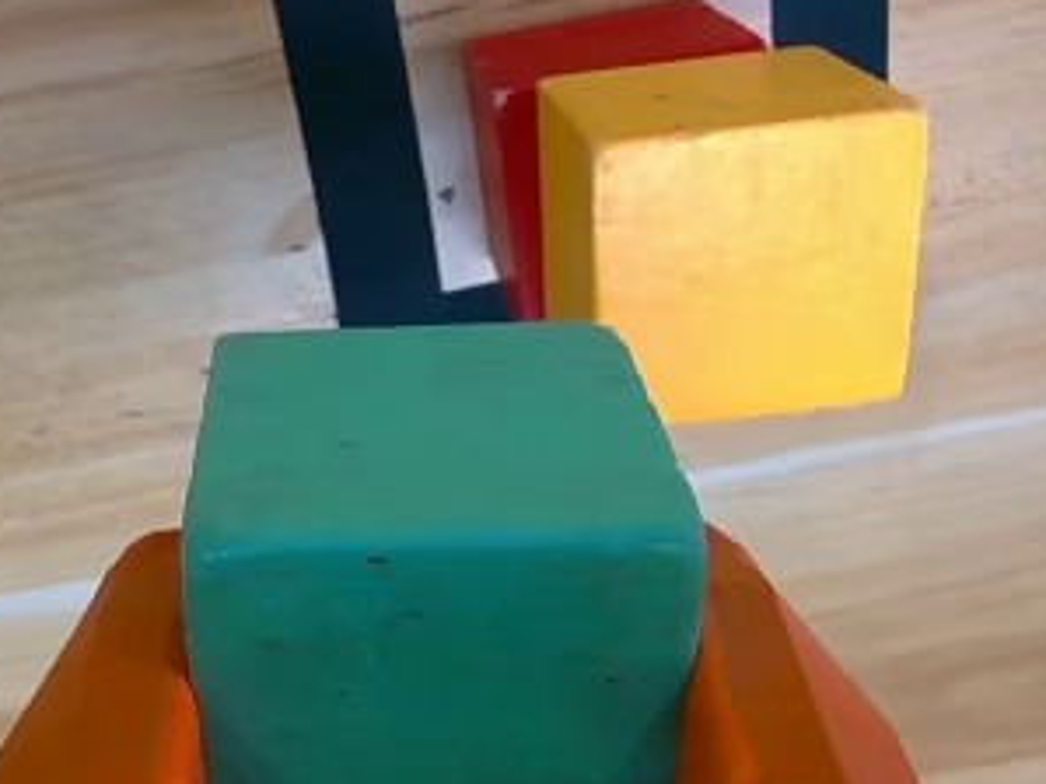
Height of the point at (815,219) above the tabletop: 0.080 metres
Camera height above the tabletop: 0.239 metres
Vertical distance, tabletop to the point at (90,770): 0.158 metres
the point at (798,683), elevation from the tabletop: 0.153 metres
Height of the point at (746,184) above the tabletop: 0.080 metres
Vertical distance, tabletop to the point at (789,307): 0.080 metres
